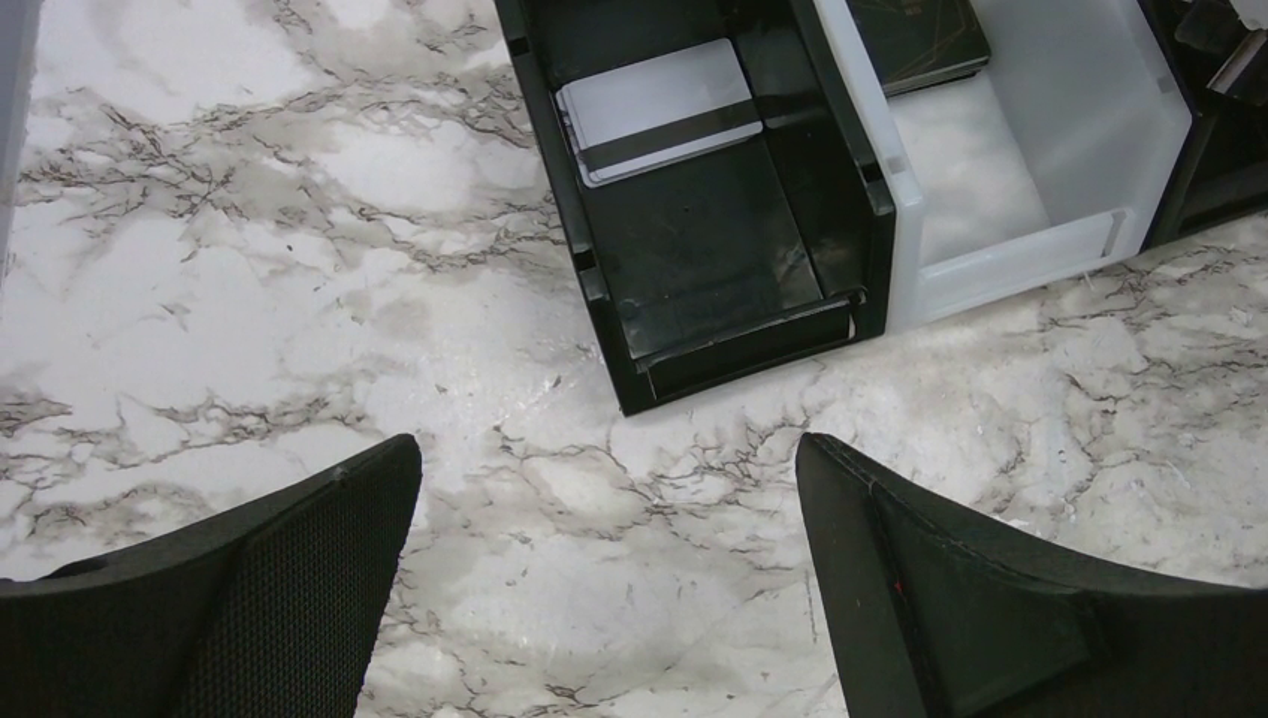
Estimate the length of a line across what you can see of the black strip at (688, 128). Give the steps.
True size: about 8.9 cm
Edges: (583, 161), (755, 109)
Size in pixels = sqrt((755 - 583)^2 + (161 - 109)^2) = 180 px
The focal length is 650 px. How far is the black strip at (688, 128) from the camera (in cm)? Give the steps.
Depth = focal length * true size / size in pixels = 650 * 8.9 / 180 = 32.1 cm
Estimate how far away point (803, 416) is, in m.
0.307
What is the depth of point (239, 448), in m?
0.305
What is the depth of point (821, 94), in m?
0.249
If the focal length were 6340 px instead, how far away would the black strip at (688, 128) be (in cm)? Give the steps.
Depth = focal length * true size / size in pixels = 6340 * 8.9 / 180 = 313.5 cm
